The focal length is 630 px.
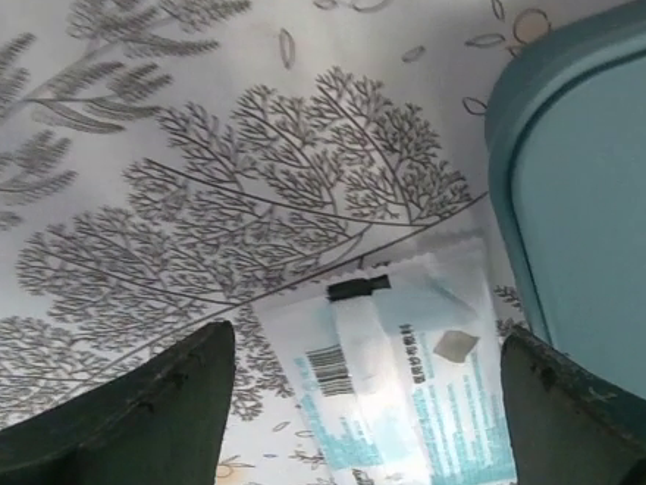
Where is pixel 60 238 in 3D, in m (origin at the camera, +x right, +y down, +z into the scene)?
(-0.061, -0.001, 0.152)

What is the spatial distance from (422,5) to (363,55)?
15 millimetres

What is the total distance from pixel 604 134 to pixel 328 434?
0.377ft

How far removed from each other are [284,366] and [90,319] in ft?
0.168

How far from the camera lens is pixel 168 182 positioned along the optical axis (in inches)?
5.69

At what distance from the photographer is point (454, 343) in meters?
0.170

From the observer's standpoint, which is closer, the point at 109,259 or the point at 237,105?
the point at 237,105

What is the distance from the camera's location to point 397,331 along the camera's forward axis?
0.542 ft

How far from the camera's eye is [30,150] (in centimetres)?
13.9

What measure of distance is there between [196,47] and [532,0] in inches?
2.64

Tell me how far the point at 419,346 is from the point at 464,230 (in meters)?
0.036

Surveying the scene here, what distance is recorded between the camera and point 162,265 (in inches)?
6.17

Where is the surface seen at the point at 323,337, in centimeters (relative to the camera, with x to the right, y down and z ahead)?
(0.1, 2.5, 16.6)

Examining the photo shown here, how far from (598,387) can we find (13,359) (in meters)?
0.147

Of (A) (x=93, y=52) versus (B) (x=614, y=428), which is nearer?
(B) (x=614, y=428)

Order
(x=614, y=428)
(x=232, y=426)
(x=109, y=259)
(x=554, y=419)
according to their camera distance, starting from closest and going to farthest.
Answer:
(x=614, y=428)
(x=554, y=419)
(x=109, y=259)
(x=232, y=426)

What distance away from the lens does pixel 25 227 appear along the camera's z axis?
0.150m

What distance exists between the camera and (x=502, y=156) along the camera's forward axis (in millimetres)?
109

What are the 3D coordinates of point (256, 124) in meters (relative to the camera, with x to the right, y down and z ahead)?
(-0.014, -0.025, 0.137)

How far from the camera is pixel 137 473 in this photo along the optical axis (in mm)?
90

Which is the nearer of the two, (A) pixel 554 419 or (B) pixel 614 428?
(B) pixel 614 428

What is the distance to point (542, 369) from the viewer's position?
108mm

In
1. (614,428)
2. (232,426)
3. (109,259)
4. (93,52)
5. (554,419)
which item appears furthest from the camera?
(232,426)
